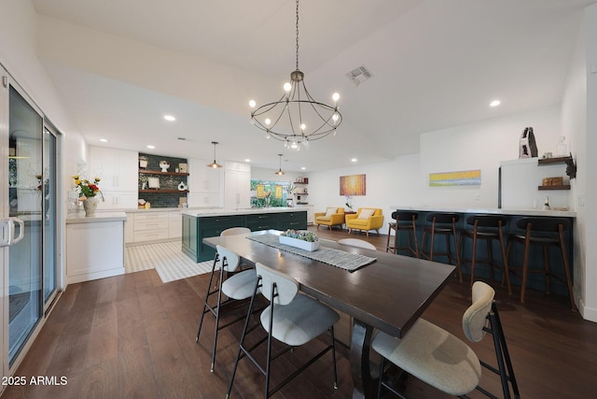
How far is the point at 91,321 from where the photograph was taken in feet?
6.72

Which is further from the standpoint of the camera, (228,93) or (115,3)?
(228,93)

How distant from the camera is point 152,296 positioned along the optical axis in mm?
2572

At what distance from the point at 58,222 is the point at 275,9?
11.7 ft

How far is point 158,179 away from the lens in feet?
20.0

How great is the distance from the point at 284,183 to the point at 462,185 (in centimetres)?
649

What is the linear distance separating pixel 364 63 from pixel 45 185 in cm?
435

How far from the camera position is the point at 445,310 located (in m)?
2.25

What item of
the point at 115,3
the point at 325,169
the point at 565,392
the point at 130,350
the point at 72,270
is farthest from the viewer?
the point at 325,169

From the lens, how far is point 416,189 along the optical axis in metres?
6.44

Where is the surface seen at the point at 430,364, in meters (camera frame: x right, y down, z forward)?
(0.60, 0.75, 0.97)

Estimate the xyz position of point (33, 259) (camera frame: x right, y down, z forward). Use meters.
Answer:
(-2.54, 0.57, 2.03)

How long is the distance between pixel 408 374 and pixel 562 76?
169 inches

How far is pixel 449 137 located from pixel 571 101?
1840 millimetres

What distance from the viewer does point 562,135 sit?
320 centimetres

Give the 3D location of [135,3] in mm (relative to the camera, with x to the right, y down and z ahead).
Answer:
(-1573, -1893, 2051)

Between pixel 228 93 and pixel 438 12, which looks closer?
pixel 438 12

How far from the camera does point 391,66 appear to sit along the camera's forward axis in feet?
10.8

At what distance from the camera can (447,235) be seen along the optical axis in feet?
10.7

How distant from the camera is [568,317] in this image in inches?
82.6

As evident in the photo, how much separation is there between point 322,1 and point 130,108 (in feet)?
9.66

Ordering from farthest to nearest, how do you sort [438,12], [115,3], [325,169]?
[325,169] → [438,12] → [115,3]

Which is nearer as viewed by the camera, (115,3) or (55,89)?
(115,3)
